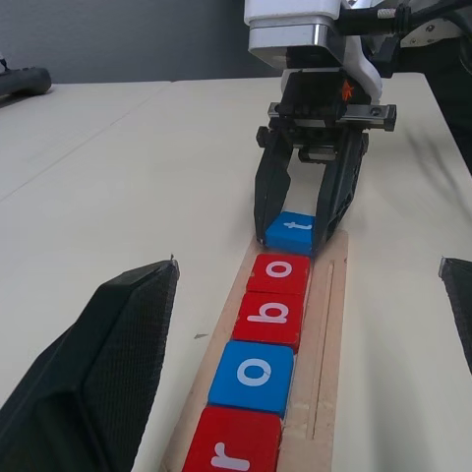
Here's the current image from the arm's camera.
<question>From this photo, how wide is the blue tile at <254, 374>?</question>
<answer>Around 2.8 centimeters across.</answer>
